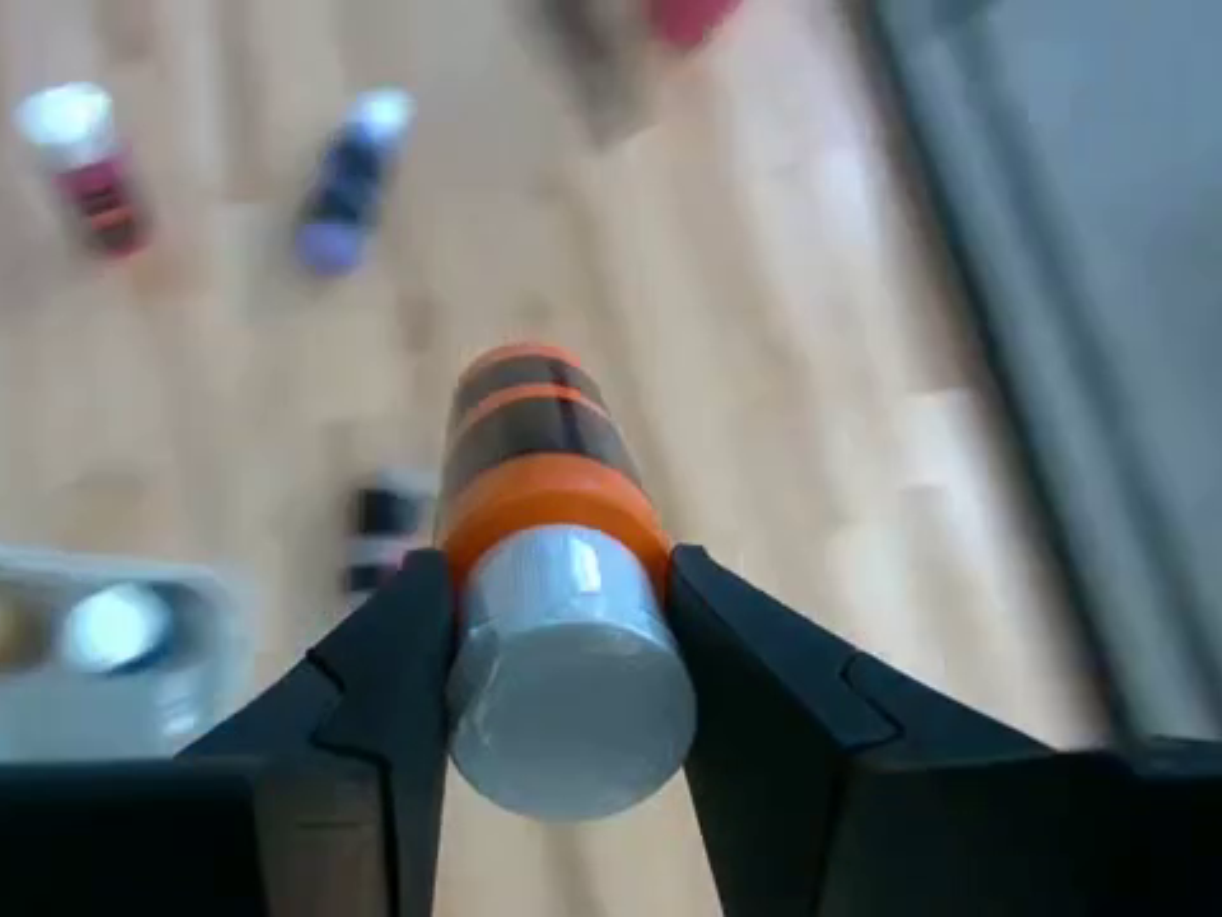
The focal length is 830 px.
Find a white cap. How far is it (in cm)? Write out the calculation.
Pixel: (568, 683)
Endpoints: (571, 526), (571, 818)
Size in the image = 818 - 526 = 292 px
Real size ≈ 3.2 cm
Depth = focal length × real size / size in the image = 830 × 3.2 / 292 = 9.1 cm
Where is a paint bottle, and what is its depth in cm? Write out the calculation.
Pixel: (67, 115)
Endpoints: (58, 187), (122, 150)
Size in the image = √((122 - 58)² + (187 - 150)²) = 74 px
Real size ≈ 3.2 cm
Depth = focal length × real size / size in the image = 830 × 3.2 / 74 = 35.9 cm
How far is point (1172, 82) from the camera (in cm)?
146.1
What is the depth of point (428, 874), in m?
0.084
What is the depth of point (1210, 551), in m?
1.359
